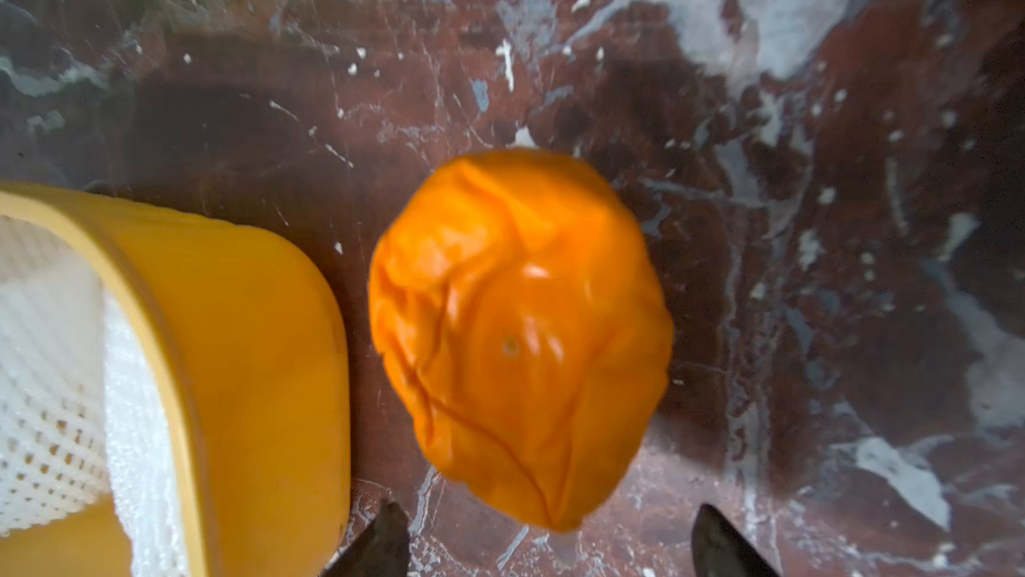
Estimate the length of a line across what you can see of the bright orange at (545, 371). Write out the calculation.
Actual size ≈ 7.1 cm
Edges: (450, 162), (604, 499)
Size in the image = √((604 − 450)² + (499 − 162)²) = 371 px
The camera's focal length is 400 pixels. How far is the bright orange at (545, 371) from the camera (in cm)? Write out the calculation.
Distance = focal length × actual size / size in the image = 400 × 7.1 / 371 = 7.7 cm
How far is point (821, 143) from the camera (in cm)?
9.5
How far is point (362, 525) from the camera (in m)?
0.18
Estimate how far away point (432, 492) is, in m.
0.16
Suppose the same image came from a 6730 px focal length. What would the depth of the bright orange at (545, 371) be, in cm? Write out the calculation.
Distance = focal length × actual size / size in the image = 6730 × 7.1 / 371 = 128.8 cm
